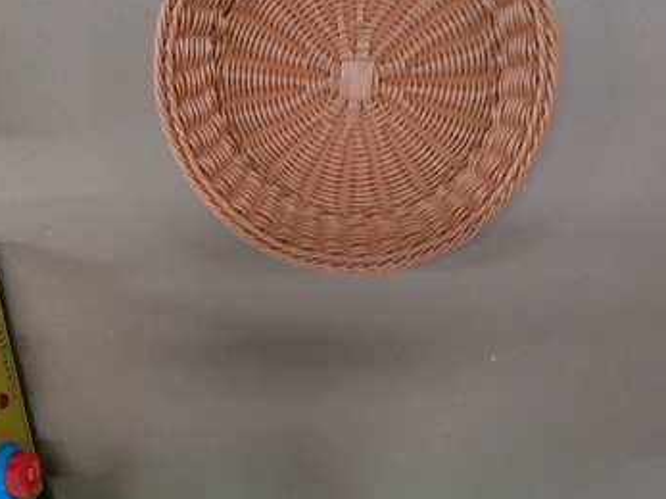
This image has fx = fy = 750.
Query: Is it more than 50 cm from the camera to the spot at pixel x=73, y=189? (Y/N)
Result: Y
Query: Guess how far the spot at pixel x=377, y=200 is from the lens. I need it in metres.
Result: about 0.611 m
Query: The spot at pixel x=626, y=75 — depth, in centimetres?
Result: about 58.1 cm
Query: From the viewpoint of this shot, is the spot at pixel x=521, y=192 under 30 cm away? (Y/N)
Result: N
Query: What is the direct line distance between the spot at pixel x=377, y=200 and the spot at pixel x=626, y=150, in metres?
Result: about 0.201 m
